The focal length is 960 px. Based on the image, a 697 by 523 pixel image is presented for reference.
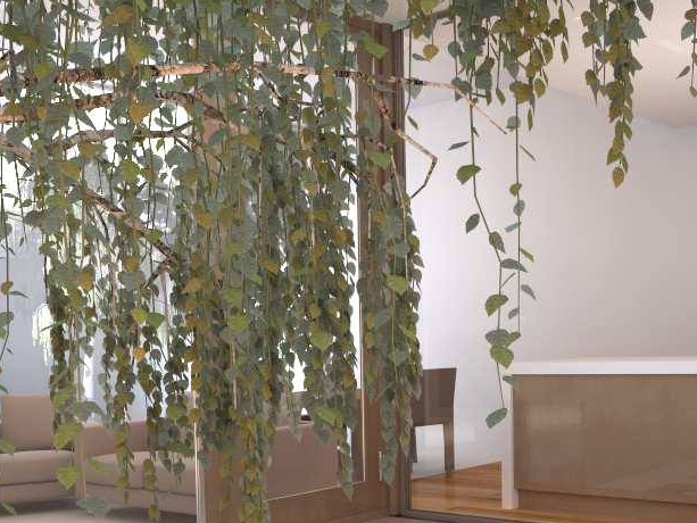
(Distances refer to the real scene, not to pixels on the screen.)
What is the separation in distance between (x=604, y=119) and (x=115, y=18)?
3.76m

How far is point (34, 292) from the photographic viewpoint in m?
3.68

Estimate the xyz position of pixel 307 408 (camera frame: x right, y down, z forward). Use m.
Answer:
(-0.06, 0.22, 1.46)

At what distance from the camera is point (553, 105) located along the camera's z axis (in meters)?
4.26

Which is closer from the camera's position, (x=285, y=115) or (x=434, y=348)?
(x=285, y=115)

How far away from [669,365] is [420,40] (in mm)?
2097

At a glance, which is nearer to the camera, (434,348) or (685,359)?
(685,359)

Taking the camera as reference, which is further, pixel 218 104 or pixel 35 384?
pixel 35 384

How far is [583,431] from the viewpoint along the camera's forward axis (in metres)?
4.04

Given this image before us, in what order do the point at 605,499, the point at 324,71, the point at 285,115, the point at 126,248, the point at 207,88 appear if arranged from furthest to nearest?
the point at 605,499, the point at 126,248, the point at 285,115, the point at 207,88, the point at 324,71

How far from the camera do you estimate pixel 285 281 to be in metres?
1.51

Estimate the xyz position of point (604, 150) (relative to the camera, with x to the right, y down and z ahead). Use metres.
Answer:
(1.07, -0.48, 4.06)

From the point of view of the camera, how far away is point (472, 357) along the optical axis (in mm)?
4522

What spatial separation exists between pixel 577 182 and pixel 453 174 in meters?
0.72

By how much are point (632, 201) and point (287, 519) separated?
6.77 ft

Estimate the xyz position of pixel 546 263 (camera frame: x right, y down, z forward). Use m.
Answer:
(0.87, 0.00, 4.24)

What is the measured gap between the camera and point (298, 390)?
4459mm

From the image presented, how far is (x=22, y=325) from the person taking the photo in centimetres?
364

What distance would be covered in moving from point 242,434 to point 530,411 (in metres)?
2.86

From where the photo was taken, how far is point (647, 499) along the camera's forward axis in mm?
3791

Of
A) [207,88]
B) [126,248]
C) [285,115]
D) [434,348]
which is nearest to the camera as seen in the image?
[207,88]

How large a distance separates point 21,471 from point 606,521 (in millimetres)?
2292

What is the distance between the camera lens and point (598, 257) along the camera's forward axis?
404 centimetres
